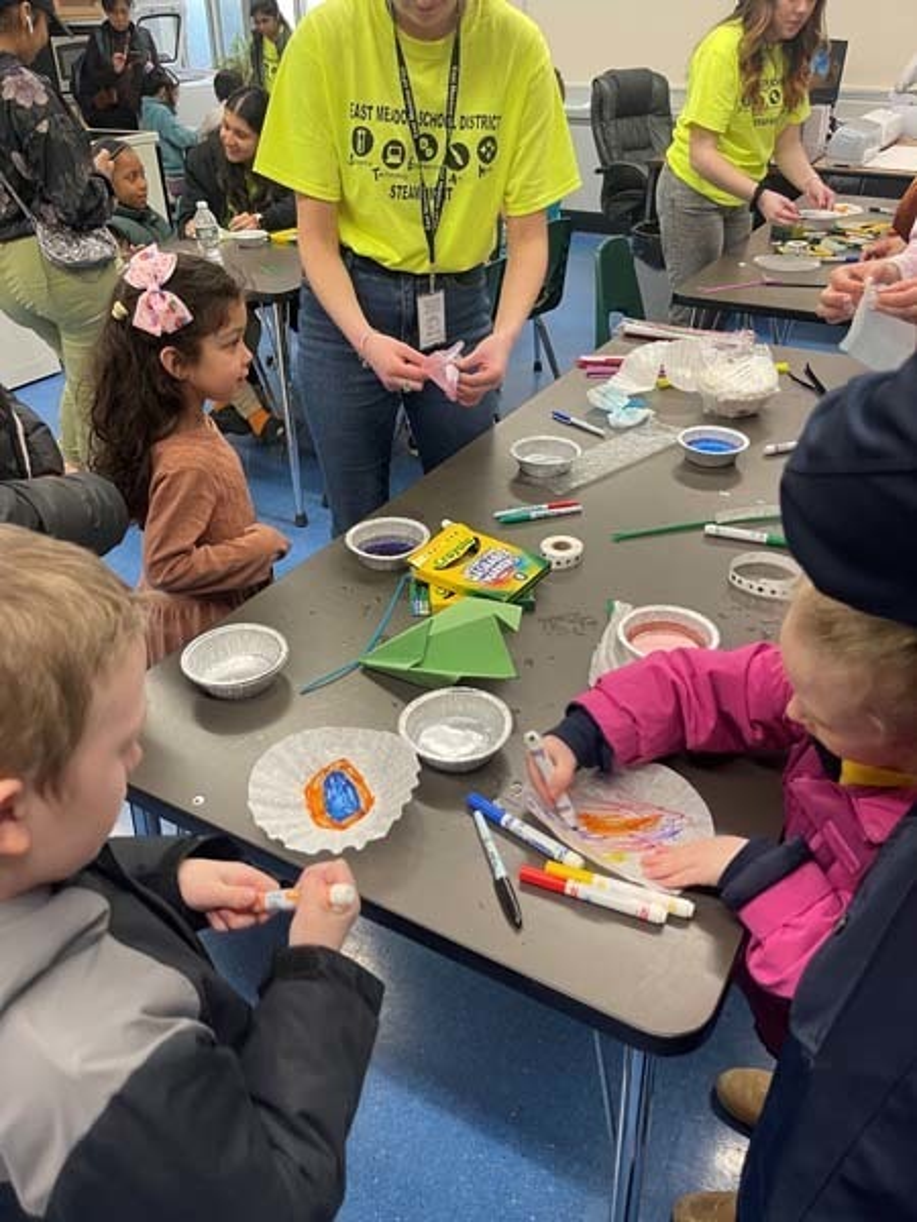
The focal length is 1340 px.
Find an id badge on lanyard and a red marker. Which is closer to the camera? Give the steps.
Id badge on lanyard: pixel (428, 194), depth ≈ 190.2 cm
Red marker: pixel (596, 895), depth ≈ 119.3 cm
Compare the depths: 119.3 < 190.2
Closer to the camera: red marker
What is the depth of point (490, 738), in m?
1.371
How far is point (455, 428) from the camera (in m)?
2.043
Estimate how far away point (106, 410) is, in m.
1.805
